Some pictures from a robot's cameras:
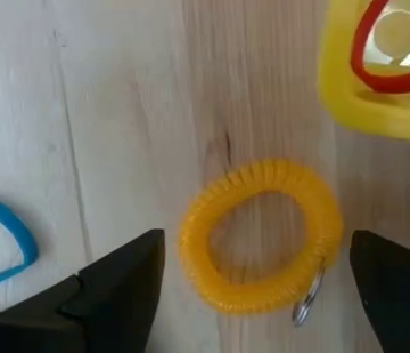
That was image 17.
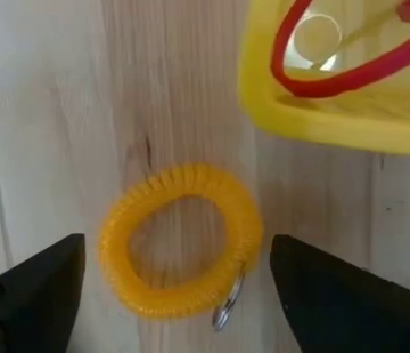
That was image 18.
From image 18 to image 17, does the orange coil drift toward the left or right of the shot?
right
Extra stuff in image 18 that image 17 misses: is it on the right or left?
right
